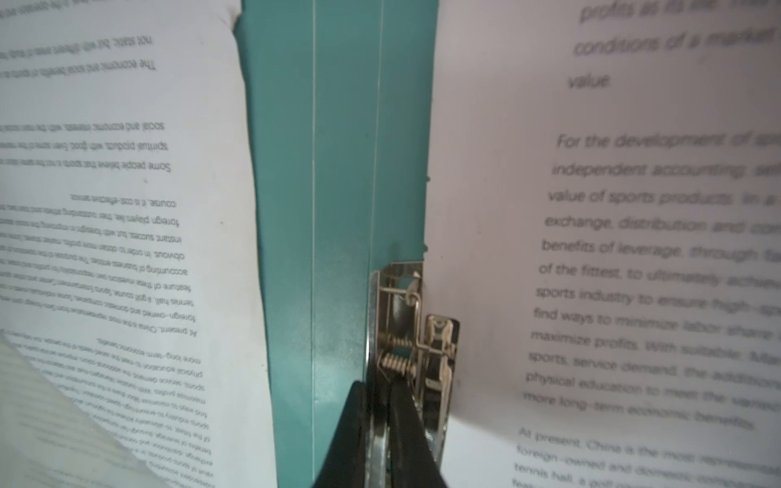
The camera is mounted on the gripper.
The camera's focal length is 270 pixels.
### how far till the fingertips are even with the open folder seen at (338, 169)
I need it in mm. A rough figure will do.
24 mm

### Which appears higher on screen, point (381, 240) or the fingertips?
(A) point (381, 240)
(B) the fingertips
A

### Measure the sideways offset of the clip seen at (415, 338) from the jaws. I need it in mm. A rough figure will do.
right: 15 mm

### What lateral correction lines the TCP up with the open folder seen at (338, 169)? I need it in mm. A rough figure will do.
left: 9 mm

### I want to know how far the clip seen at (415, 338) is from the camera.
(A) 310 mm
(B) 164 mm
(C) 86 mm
C

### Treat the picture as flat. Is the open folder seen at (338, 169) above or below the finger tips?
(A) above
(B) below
A

